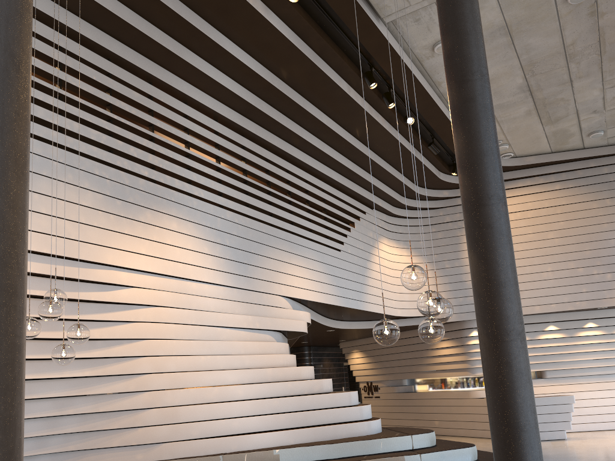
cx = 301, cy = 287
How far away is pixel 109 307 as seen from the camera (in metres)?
5.35

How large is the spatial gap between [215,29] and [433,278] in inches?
312

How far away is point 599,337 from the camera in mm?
12094

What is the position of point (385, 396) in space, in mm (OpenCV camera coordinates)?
(2416, 3109, 15137)

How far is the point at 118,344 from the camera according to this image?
5.42 m

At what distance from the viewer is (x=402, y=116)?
9369 millimetres

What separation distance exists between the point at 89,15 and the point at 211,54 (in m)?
1.50

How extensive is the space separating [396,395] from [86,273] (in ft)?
36.9

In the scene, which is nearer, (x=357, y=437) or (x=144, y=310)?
(x=144, y=310)

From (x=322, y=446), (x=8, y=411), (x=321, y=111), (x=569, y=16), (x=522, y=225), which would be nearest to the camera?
(x=8, y=411)

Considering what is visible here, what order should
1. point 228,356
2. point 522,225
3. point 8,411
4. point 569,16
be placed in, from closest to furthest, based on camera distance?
point 8,411, point 228,356, point 569,16, point 522,225

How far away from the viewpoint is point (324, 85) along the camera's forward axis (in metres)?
7.62

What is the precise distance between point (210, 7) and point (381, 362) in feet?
36.7

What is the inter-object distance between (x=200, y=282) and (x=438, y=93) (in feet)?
17.4

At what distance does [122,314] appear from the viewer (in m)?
5.44

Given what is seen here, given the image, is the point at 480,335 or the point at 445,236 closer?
the point at 480,335

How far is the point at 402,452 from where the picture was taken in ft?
19.9

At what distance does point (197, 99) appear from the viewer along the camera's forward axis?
22.2 ft

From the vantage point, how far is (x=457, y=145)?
15.5 feet

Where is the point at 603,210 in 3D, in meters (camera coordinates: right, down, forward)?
(6.54, -1.66, 11.47)

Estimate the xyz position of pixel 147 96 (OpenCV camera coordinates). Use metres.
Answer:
(-1.82, -2.27, 6.26)

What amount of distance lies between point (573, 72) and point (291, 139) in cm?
462
